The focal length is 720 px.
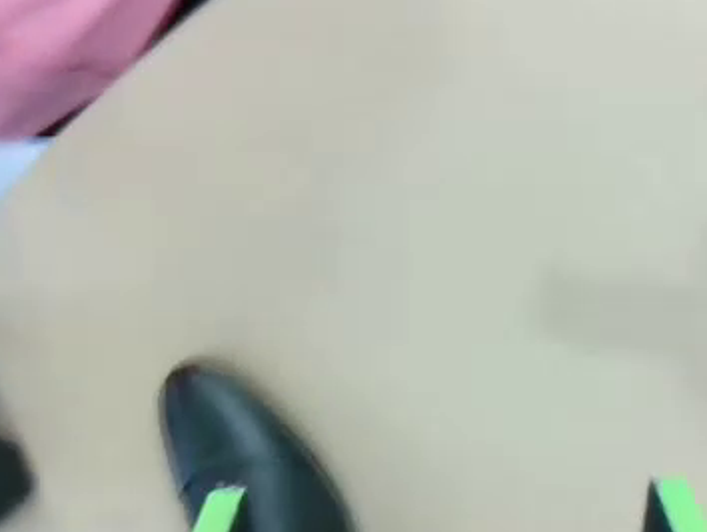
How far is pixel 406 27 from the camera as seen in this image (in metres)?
0.393

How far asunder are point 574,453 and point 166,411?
241mm

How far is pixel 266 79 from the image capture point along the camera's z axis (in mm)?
427

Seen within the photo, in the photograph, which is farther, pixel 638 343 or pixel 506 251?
pixel 506 251

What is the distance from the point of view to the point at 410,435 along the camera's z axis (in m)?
0.392

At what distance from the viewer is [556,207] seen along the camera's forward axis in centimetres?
36.1

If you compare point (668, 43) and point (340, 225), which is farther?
point (340, 225)

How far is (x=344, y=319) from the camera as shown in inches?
16.01

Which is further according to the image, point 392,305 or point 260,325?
point 260,325

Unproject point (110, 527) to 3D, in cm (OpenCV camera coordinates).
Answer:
(-17.8, 18.3, 48.0)

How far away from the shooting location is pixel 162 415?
0.436m

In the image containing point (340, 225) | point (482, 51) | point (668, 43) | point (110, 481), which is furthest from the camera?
point (110, 481)

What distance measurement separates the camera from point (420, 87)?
0.390m

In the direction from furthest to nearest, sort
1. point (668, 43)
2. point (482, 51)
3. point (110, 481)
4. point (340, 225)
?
point (110, 481) > point (340, 225) > point (482, 51) > point (668, 43)

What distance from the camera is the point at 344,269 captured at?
0.407m

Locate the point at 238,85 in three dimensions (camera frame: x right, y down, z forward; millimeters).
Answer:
(-72, -111, 434)

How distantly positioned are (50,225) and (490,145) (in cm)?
31.8

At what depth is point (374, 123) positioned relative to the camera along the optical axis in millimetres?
400

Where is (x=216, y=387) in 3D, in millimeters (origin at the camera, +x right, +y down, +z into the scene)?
(-80, 69, 415)

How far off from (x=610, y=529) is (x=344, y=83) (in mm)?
287

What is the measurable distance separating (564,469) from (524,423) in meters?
0.033

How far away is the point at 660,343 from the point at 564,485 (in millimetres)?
91

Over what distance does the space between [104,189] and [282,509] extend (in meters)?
0.245
